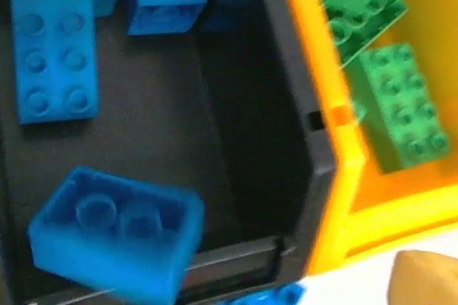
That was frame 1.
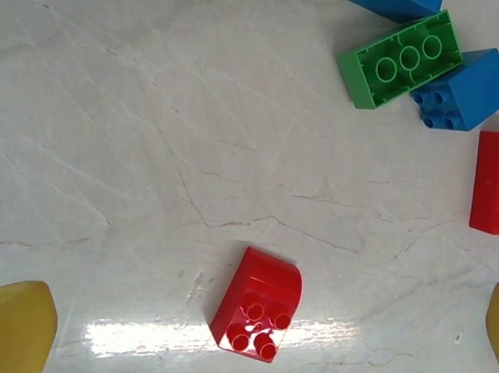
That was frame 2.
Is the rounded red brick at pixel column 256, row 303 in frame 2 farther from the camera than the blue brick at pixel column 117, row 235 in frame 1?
Yep.
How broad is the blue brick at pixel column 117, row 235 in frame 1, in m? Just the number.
0.050
